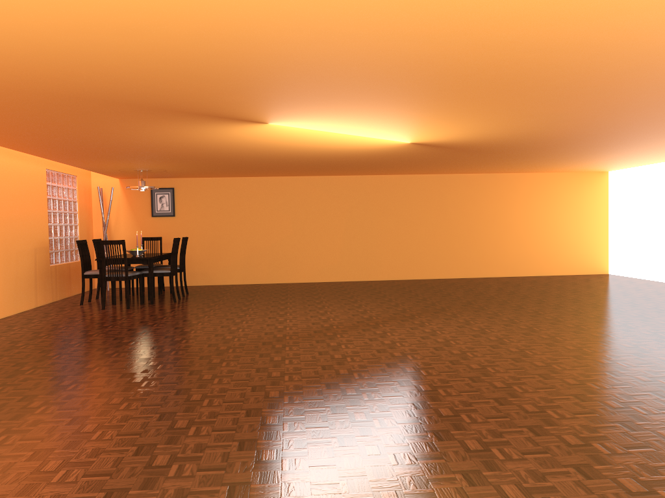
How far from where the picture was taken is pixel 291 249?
927cm

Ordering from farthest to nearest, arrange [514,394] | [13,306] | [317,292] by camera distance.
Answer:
[317,292] → [13,306] → [514,394]

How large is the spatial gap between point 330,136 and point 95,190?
5326 mm

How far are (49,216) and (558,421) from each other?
683 centimetres

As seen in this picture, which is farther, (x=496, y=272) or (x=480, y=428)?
(x=496, y=272)

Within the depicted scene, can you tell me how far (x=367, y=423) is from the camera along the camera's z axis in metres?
2.65

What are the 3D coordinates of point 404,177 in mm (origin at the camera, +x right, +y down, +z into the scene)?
(1166, -1155, 9357)

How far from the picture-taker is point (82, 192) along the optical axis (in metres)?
8.62

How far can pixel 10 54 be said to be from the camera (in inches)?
102

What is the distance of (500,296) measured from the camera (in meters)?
7.04

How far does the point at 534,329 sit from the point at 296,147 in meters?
2.86

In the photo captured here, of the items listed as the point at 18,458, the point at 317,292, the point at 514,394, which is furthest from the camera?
the point at 317,292

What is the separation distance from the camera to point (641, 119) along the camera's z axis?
463 cm

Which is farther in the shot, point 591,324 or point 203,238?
point 203,238

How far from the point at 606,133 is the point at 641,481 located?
161 inches

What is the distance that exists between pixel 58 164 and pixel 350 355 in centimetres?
563

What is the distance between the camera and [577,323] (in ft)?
16.7

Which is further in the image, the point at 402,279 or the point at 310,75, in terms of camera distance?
the point at 402,279

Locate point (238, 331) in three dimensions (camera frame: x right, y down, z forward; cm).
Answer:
(-83, 73, 506)

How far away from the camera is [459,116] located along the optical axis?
4.32 metres

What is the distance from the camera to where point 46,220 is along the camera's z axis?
24.0 ft

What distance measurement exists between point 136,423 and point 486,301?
188 inches

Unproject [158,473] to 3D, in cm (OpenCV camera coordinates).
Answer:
(-65, 84, 216)
